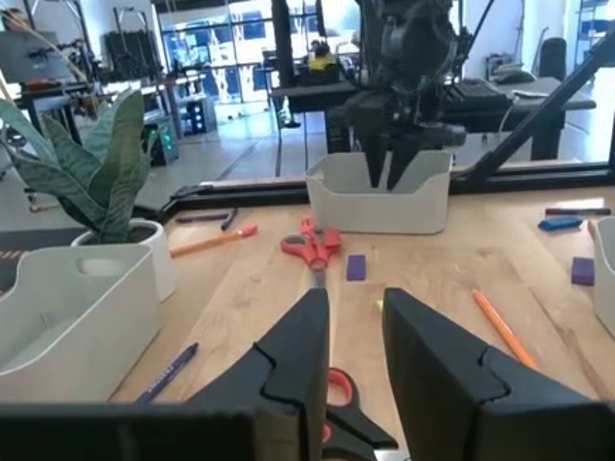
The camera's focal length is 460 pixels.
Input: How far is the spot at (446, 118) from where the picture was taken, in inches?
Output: The depth is 42.9 inches.
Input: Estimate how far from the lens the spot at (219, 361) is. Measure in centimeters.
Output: It's about 39.2 centimeters away.
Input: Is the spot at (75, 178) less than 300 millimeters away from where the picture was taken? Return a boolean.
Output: false
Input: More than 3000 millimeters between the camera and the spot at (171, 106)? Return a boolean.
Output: true
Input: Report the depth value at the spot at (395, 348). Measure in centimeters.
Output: The camera is 9.2 centimeters from the spot at (395, 348).
